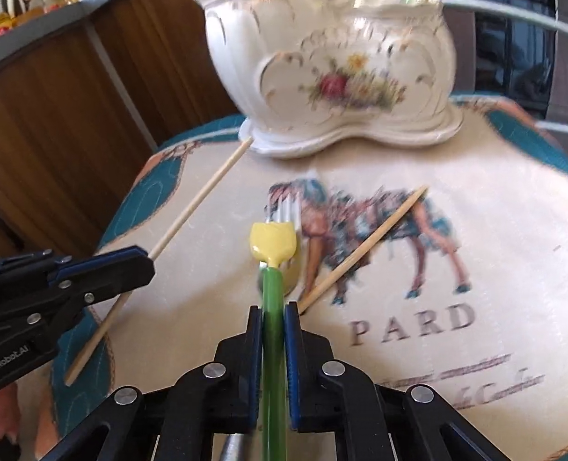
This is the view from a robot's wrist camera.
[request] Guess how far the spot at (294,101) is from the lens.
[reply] It's roughly 177mm from the lens.
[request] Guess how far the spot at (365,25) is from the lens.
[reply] It's roughly 136mm from the lens.
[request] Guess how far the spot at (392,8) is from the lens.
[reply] It's roughly 120mm from the lens.
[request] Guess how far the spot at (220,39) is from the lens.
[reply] It's roughly 150mm from the lens.
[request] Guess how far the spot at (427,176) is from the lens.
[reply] It's roughly 180mm from the lens.
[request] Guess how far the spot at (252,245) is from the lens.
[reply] It's roughly 150mm from the lens.
